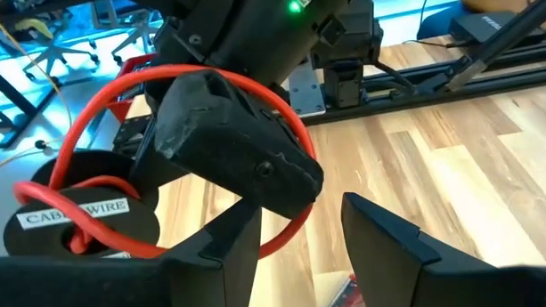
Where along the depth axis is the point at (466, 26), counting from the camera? Roughly 0.480 m
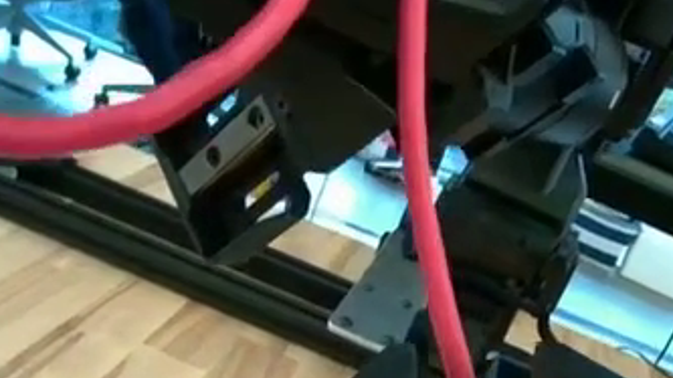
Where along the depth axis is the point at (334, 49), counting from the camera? Roughly 0.134 m
